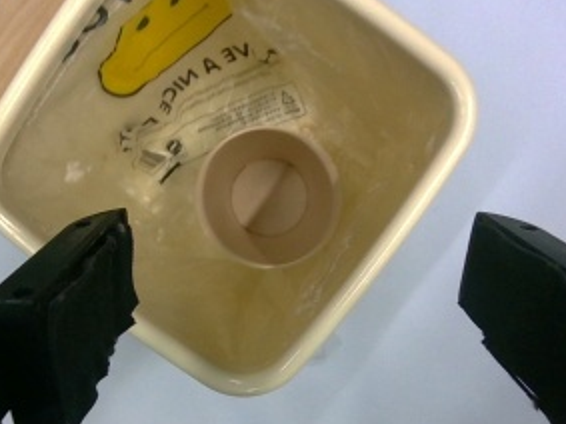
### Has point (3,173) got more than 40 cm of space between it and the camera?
No

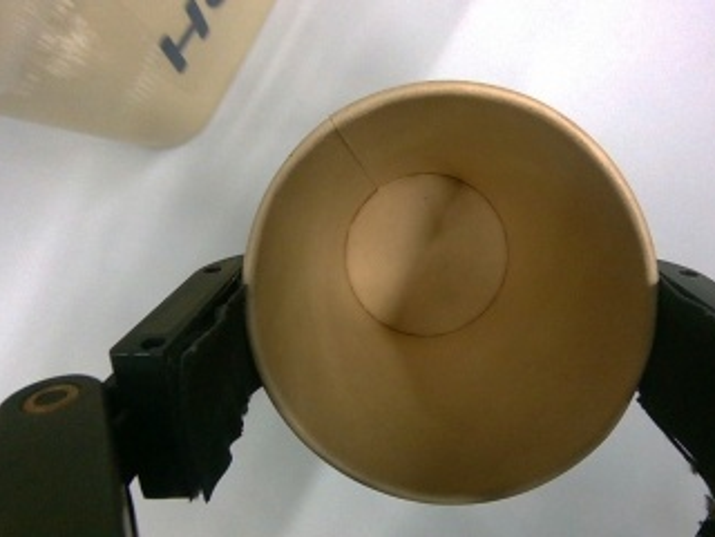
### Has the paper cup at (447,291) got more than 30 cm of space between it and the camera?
No

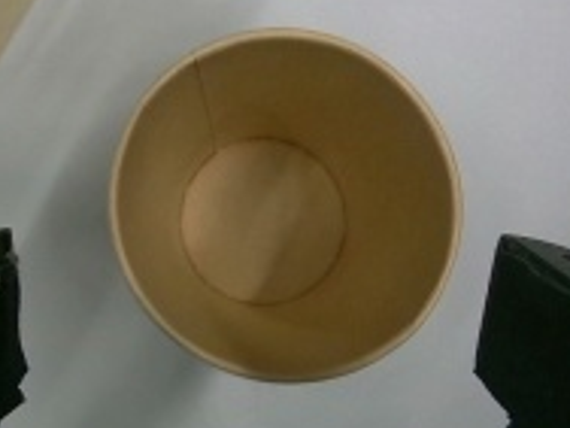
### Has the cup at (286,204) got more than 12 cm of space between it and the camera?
Yes

